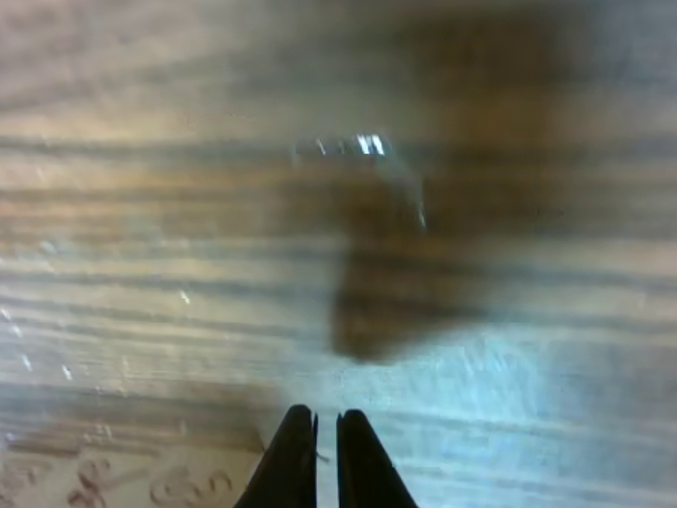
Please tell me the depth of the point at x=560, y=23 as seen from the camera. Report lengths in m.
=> Somewhere near 0.075 m.
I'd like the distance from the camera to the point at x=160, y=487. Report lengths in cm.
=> 12.5 cm or so.
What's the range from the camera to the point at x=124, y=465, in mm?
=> 134 mm.
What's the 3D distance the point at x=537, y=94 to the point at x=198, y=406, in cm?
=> Roughly 10.5 cm.
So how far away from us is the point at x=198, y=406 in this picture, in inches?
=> It's roughly 4.9 in from the lens.
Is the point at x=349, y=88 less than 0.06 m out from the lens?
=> no
